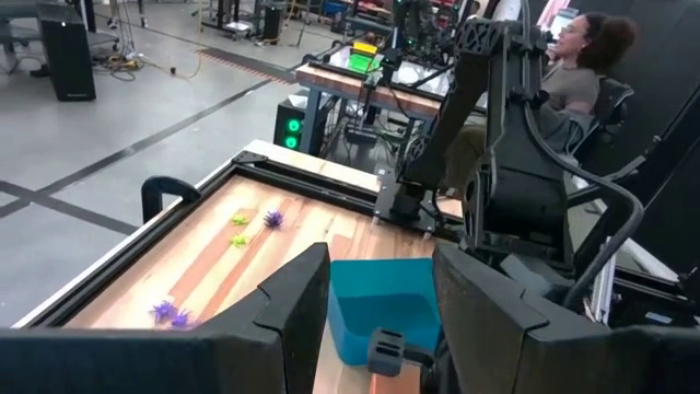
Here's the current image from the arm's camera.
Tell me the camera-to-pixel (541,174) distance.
0.29 metres

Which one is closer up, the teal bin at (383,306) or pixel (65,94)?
The teal bin at (383,306)

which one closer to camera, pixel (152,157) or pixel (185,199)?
Pixel (185,199)

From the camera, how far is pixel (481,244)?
0.27 metres

